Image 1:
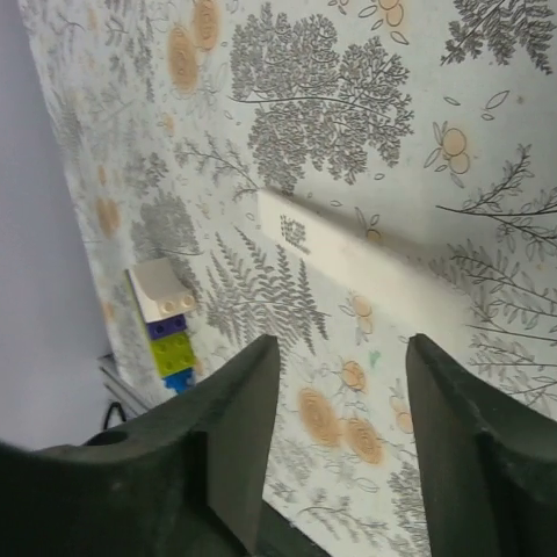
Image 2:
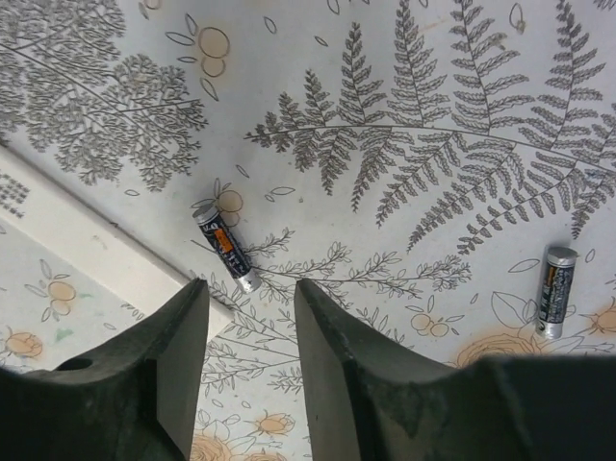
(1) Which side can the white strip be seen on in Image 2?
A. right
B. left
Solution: B
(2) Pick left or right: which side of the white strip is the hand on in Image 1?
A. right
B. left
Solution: B
